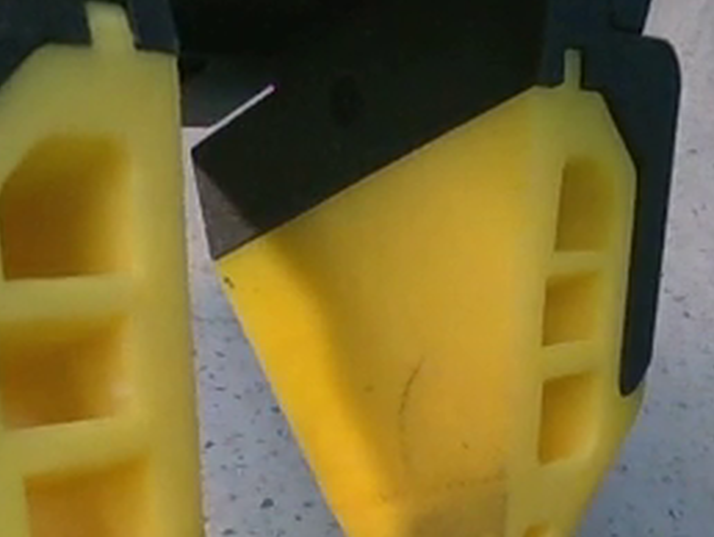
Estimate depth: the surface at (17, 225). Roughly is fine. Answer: 8 cm
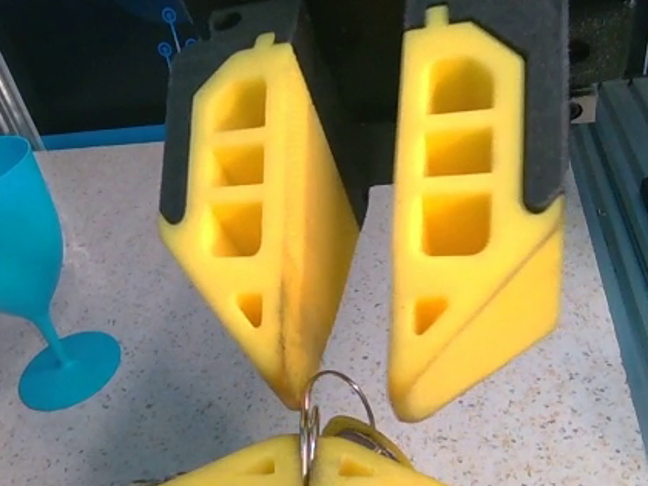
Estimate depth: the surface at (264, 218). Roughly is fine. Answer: 10 cm
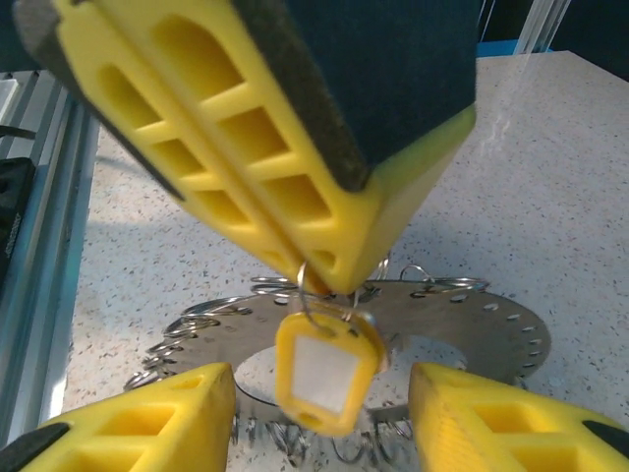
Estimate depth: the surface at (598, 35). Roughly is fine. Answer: 58 cm
